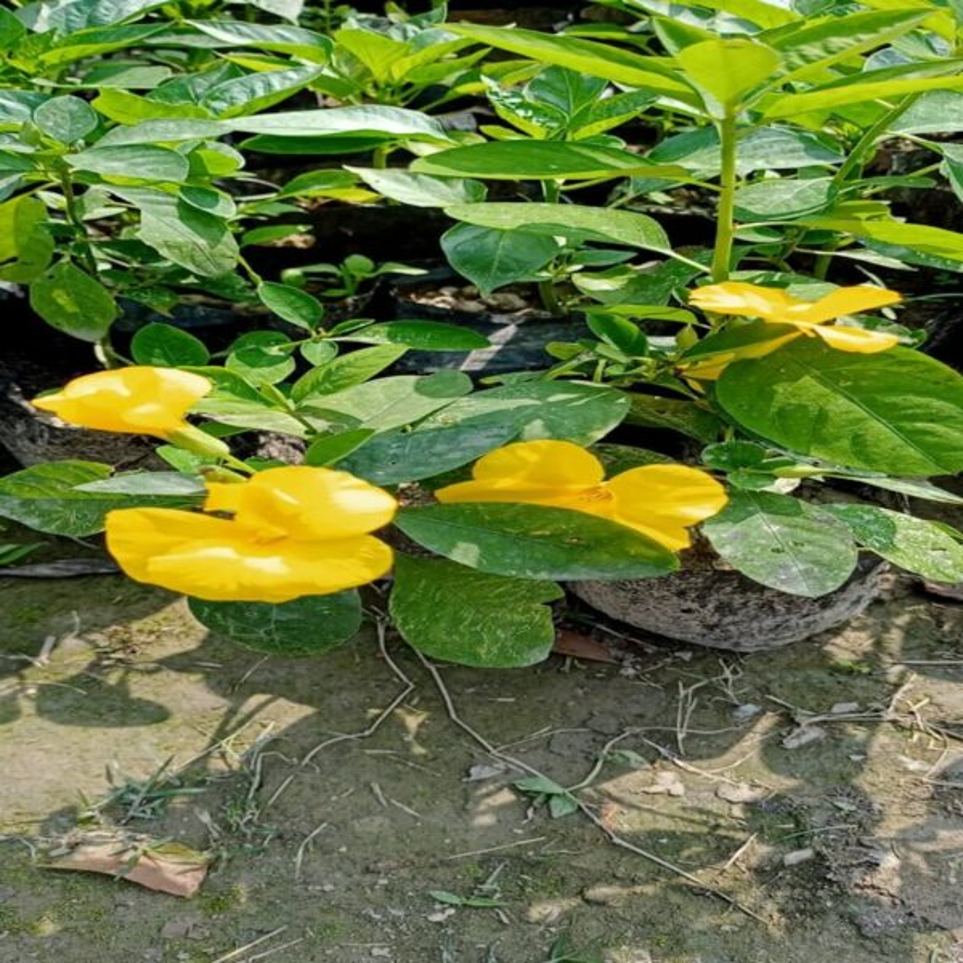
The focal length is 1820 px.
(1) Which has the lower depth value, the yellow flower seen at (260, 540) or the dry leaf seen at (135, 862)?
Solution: The yellow flower
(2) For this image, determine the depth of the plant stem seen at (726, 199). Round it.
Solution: 68 cm
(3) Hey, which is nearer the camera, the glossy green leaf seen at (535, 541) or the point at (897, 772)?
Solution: The glossy green leaf seen at (535, 541)
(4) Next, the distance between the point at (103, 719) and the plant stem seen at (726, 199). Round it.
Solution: 33 cm
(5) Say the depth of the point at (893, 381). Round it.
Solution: 65 cm
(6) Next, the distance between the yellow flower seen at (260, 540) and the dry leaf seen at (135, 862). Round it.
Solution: 19 cm
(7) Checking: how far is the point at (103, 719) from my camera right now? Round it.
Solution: 77 cm
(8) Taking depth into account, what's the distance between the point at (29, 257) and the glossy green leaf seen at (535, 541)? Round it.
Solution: 33 cm
